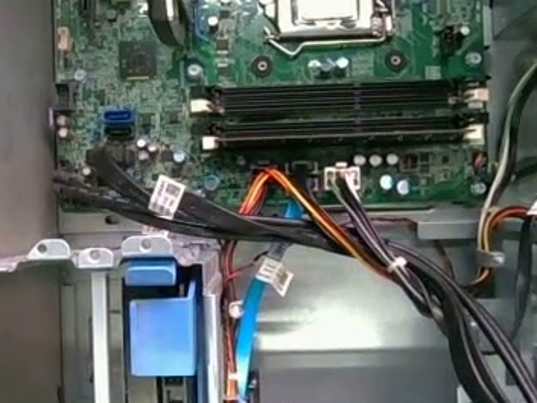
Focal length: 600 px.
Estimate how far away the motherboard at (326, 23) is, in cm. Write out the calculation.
True size ≈ 24.3 cm
Edge pixels: (55, 23), (481, 23)
Size in pixels = 481 - 55 = 426 px
Distance from the camera = focal length * true size / size in pixels = 600 * 24.3 / 426 = 34.2 cm
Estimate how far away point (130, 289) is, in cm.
20.9
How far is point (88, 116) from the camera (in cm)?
34.7
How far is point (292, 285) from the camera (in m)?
0.359
